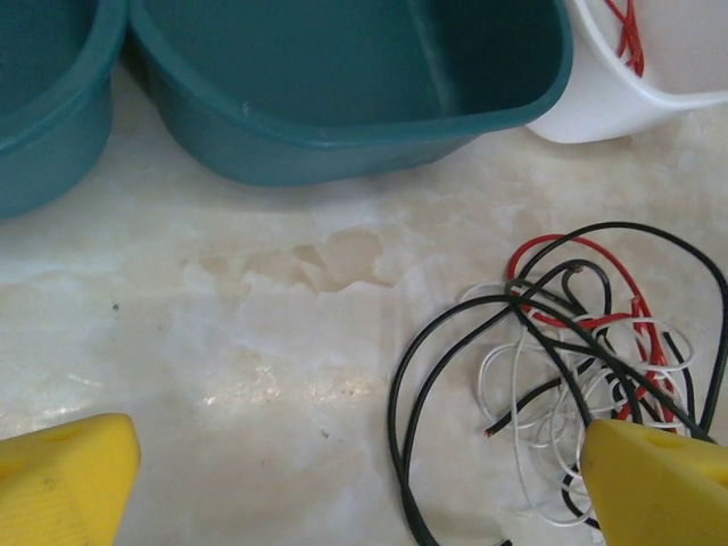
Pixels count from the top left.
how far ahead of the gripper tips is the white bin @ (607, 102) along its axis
14.9 centimeters
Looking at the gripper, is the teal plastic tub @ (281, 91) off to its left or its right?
left
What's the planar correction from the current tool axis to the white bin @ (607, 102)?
right: 11.3 centimeters, up: 5.4 centimeters
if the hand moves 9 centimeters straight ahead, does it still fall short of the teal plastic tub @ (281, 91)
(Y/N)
Y
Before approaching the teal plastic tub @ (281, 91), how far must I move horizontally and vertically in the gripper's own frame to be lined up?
left: 3.4 centimeters, up: 5.9 centimeters
